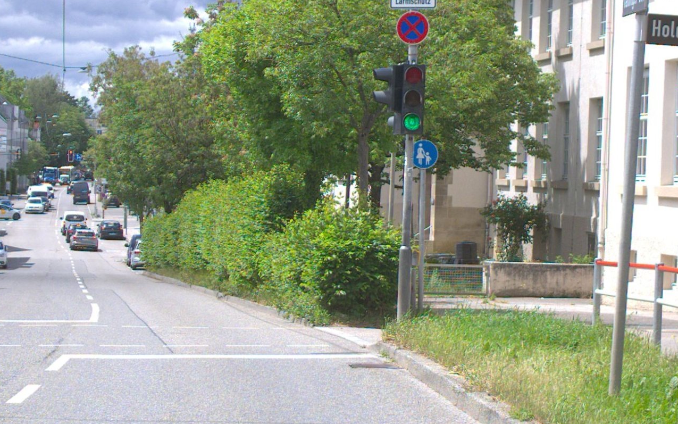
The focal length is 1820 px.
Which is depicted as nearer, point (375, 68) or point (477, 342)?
point (477, 342)

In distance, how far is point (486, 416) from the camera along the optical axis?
45.0 feet

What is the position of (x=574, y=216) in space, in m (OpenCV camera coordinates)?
(7.10, 0.13, 55.40)

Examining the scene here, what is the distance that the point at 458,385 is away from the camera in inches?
595

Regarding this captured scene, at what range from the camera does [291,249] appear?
2936cm

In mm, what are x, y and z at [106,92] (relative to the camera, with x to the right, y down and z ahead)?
(-9616, -4888, 75002)

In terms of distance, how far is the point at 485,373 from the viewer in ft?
51.0

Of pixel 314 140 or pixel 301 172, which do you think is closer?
pixel 314 140

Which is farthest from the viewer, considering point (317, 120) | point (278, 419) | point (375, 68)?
point (375, 68)

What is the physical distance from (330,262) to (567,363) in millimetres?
10587

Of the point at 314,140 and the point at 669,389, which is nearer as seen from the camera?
the point at 669,389

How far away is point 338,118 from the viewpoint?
27282 millimetres

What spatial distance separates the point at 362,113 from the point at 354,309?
365 centimetres

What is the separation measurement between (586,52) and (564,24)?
411 cm

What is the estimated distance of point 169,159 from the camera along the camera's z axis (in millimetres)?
66552

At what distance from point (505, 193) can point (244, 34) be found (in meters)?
33.1

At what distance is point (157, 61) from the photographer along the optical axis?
75359mm

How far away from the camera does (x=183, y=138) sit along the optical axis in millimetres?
64356

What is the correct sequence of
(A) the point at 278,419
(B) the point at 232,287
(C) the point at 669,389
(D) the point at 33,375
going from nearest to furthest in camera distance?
(C) the point at 669,389 → (A) the point at 278,419 → (D) the point at 33,375 → (B) the point at 232,287

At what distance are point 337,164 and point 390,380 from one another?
53.4ft

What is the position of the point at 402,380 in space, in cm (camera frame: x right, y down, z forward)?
(59, 155, 1695)

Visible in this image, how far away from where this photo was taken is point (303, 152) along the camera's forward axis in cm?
3238

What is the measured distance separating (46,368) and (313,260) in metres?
9.99
